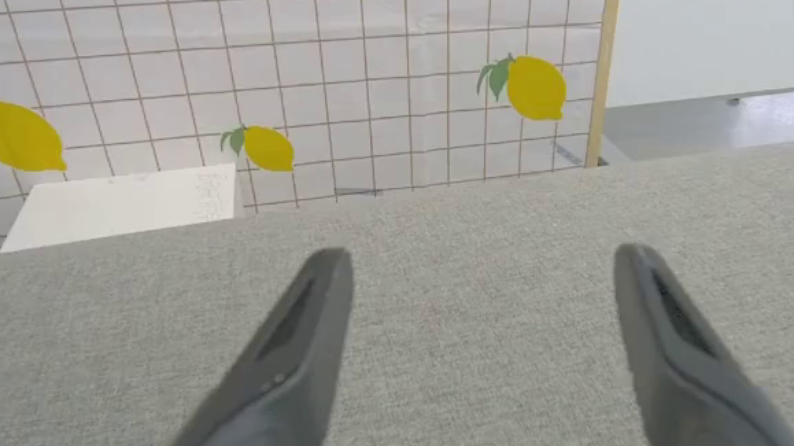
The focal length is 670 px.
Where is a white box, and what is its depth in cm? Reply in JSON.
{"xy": [118, 207], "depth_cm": 70.3}
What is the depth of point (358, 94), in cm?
77.4
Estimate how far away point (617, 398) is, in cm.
20.2
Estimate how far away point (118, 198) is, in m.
0.721
